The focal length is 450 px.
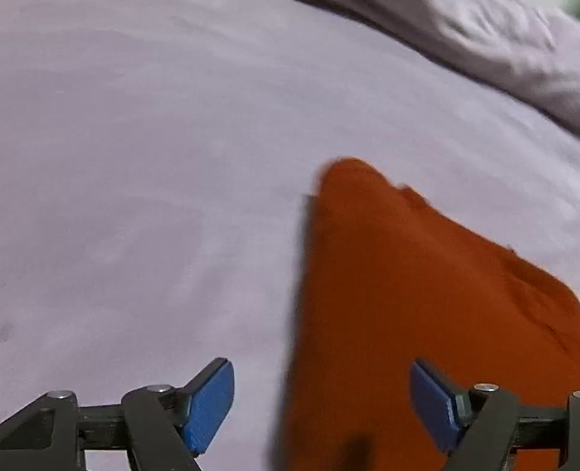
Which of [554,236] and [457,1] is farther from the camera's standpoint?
[457,1]

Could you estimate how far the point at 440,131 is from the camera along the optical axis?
0.53m

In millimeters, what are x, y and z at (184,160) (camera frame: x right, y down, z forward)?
(-81, -57, 339)

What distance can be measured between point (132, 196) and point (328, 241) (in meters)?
0.14

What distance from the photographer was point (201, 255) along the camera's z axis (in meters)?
0.28

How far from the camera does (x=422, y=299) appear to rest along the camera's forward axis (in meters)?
0.24

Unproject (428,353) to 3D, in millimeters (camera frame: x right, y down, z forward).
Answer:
(70, 60, 218)

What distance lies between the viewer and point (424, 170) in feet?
1.47

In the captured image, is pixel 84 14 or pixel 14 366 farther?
pixel 84 14

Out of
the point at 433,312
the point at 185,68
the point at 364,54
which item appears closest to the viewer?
the point at 433,312

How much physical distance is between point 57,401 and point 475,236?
34.1 cm

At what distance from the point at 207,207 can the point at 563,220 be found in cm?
43.9

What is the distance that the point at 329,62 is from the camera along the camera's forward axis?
56.6 centimetres

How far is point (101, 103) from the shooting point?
0.36 m

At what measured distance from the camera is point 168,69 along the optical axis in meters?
0.43

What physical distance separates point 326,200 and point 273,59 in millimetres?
280

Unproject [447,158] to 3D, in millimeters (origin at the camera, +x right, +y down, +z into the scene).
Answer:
(177, -88, 487)

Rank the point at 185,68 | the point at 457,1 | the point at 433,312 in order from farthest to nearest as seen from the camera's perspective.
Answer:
the point at 457,1 → the point at 185,68 → the point at 433,312

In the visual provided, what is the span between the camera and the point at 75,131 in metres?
0.32

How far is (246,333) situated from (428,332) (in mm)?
101

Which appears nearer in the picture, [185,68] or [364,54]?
[185,68]

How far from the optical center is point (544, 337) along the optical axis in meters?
0.27

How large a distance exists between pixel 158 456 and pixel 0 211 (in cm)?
24.6
